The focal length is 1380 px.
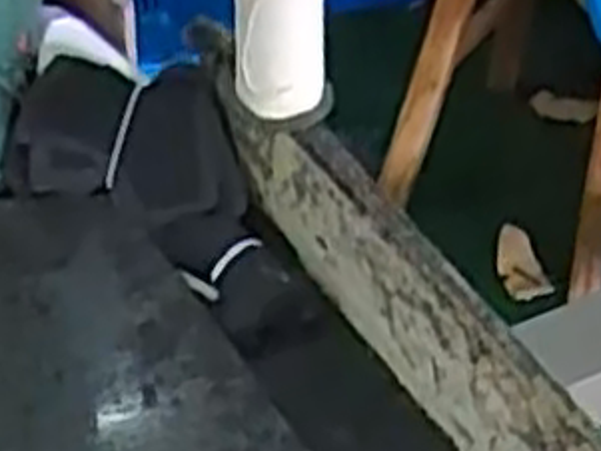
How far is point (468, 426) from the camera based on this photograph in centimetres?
74.0

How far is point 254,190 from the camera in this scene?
872 mm

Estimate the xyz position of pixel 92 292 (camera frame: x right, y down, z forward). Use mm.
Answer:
(-118, 38, 809)

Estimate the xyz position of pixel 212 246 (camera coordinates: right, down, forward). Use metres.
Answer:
(-0.053, 0.013, 0.856)

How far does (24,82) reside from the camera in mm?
918

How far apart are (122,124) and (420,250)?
24.4 cm

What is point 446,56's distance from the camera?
1.84 metres

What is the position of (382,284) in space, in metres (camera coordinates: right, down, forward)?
(0.046, 0.033, 0.779)

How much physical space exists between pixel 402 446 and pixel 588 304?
35.17 inches

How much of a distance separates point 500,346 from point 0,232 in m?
0.33

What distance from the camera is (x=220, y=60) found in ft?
2.82

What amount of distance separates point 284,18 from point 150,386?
0.21 metres

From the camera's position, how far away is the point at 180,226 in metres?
0.87

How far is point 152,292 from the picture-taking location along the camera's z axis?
81.7 centimetres

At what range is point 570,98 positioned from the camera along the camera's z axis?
228.0 centimetres

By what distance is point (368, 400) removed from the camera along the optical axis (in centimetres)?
77.9
